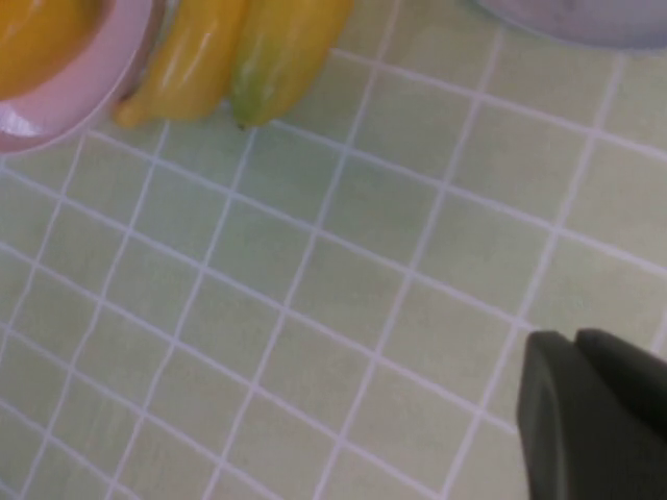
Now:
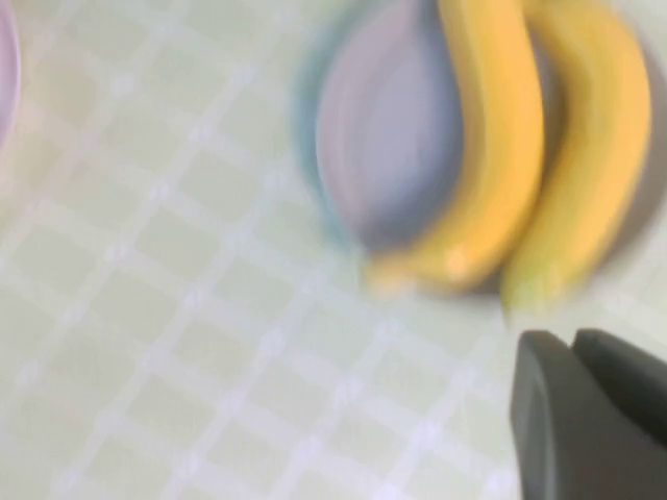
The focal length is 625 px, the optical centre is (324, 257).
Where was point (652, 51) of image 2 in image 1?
out of view
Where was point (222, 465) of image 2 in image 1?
[431, 322]
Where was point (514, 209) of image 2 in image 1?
out of view
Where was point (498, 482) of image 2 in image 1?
out of view
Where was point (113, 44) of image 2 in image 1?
out of view
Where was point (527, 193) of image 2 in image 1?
out of view
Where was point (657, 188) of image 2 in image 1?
out of view
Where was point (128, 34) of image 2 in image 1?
out of view
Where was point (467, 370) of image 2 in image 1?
out of view
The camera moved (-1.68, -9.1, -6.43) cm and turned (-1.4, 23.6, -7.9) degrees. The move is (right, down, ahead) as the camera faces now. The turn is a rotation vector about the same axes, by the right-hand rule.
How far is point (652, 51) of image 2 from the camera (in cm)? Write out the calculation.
Same point in image 1: out of view, so can't triangulate
Estimated depth ≈ 36.9 cm
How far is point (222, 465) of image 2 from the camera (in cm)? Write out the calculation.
Same point in image 1: (431, 322)
Lens distortion: small
Without the rotation = (431, 322) rotated by (1.4, -23.6, 7.9) degrees = (161, 304)
Shift in y = 304 − 465 = -161 px
Pixels from centre = 304 − 257 = 47 px
Depth = (focal length × move down − pixels from centre × move ahead) ÷ shift = (625 × (-9.1) − 47 × (-6.43)) ÷ (-161) = (-5687.5 − (-302.21)) ÷ (-161) = -5385.29 ÷ (-161) = 33.4 cm
